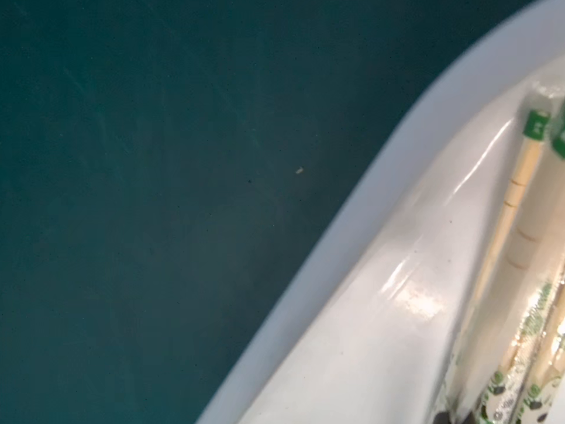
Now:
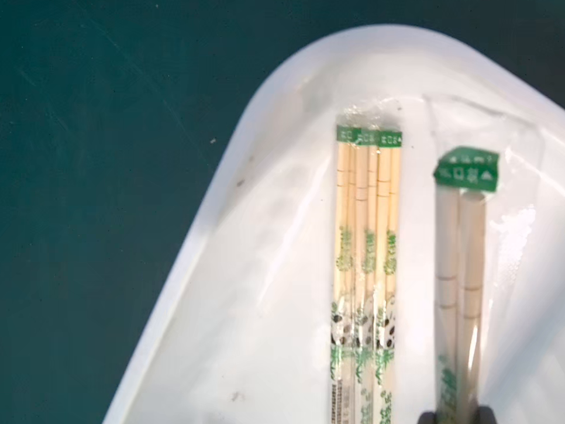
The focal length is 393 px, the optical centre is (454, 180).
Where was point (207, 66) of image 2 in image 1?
[293, 66]
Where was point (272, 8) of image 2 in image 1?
out of view
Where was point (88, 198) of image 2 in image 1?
[153, 231]
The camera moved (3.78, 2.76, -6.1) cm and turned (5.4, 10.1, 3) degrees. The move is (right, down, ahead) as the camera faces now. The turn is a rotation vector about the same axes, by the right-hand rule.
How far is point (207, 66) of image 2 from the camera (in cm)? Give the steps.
Match in image 1: (293, 66)
Lens distortion: small, but non-square pixels can throw off triangulation
Depth ≈ 16.5 cm
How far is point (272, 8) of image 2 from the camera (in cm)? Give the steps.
Match in image 1: out of view, so can't triangulate
Depth ≈ 16.1 cm
